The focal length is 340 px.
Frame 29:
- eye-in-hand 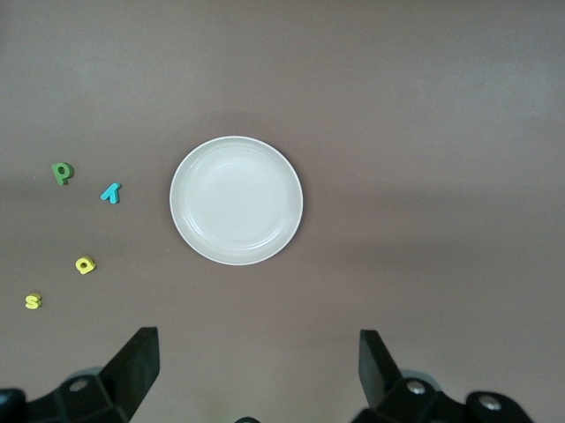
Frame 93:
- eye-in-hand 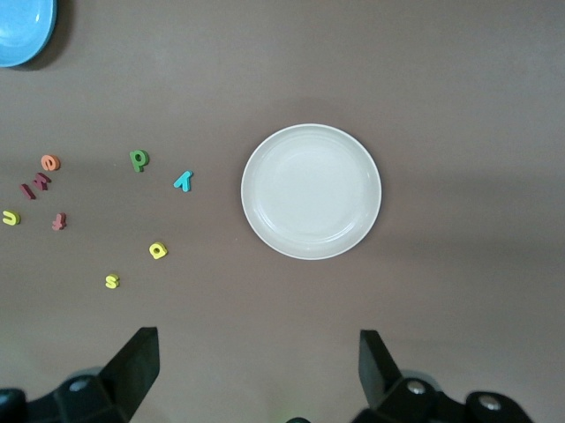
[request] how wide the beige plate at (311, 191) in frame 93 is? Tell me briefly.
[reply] Just about 20 centimeters.
